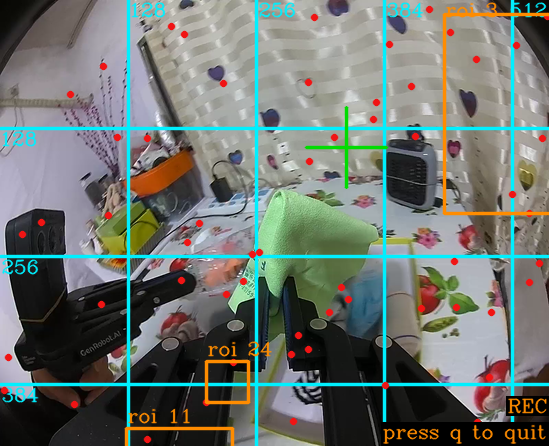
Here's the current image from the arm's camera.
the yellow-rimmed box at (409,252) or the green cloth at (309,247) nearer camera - The green cloth.
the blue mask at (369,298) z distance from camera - 6.5 inches.
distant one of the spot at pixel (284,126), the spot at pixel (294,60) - The spot at pixel (284,126).
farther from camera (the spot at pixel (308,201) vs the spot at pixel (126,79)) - The spot at pixel (126,79).
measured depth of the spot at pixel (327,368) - 2.1 inches.
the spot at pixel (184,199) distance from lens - 24.6 inches.
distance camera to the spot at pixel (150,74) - 17.7 inches.
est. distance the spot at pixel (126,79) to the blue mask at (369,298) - 35.5 inches.
